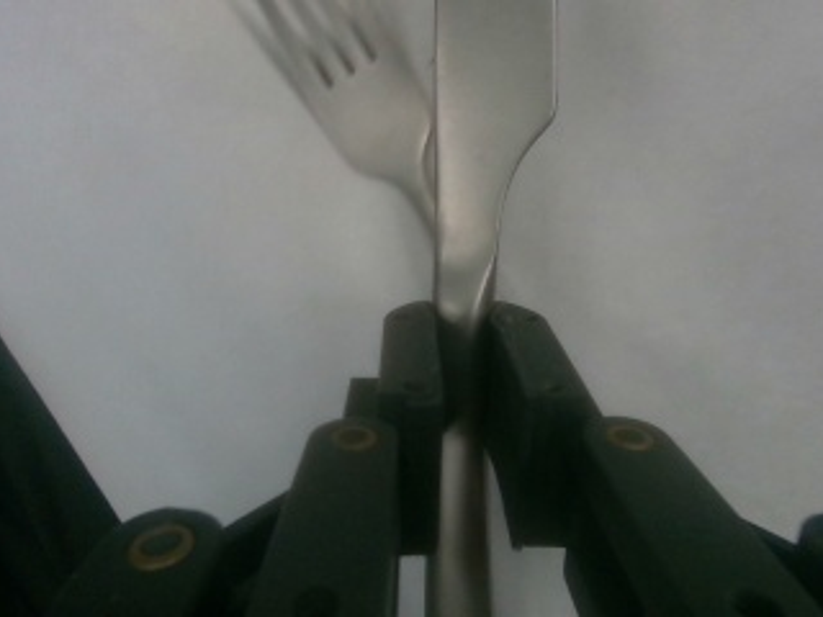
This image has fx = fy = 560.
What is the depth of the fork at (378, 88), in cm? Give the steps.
Physical size ≈ 2.5 cm
Edge pixels: (324, 128), (409, 66)
Size in pixels = sqrt((409 - 324)^2 + (128 - 66)^2) = 105 px
Depth = focal length * physical size / size in pixels = 560 * 2.5 / 105 = 13.3 cm
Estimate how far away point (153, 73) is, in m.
0.140
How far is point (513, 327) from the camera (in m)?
0.086
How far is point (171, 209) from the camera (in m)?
0.139
